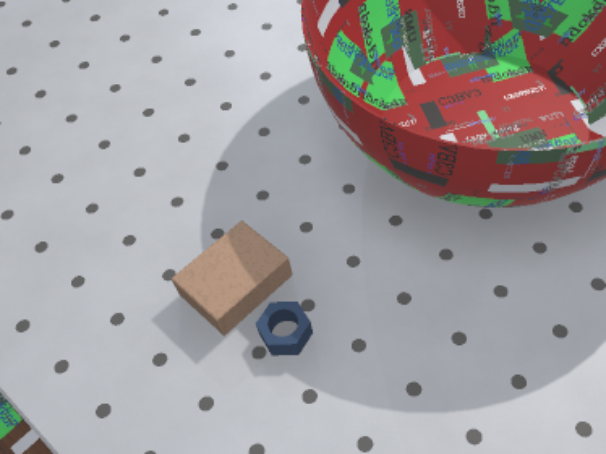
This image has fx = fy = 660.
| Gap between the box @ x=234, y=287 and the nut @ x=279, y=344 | 10 mm |
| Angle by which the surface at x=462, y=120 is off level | 0° |
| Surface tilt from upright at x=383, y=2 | 25° |
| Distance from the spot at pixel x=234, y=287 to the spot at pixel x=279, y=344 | 41 mm |
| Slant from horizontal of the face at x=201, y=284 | 0° |
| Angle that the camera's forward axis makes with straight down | 37° |
